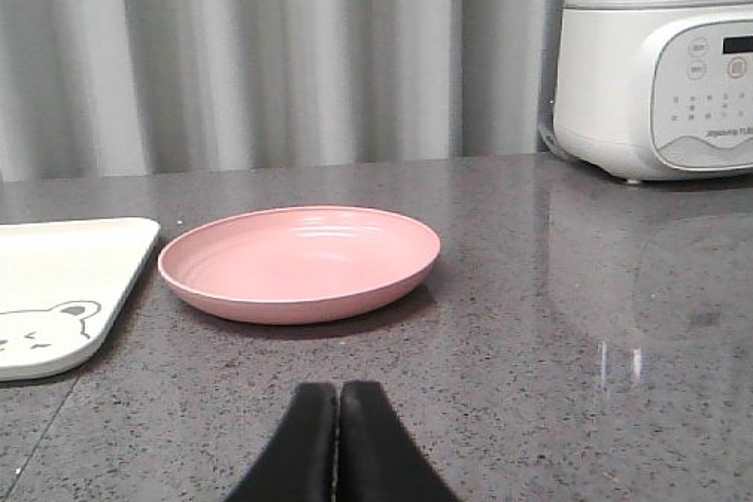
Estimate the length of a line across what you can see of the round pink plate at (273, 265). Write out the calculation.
Actual size ~ 18.3 cm
Opposite edges: (160, 272), (434, 257)
Apparent size = sqrt((434 - 160)**2 + (272 - 257)**2) = 274 px
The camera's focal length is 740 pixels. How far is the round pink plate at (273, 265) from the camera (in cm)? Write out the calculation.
Depth = focal length * actual size / apparent size = 740 * 18.3 / 274 = 49.4 cm
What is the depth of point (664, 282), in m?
0.497
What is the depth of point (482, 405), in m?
0.365
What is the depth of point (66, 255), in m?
0.583
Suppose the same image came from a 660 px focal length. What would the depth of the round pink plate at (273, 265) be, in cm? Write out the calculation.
Depth = focal length * actual size / apparent size = 660 * 18.3 / 274 = 44.1 cm
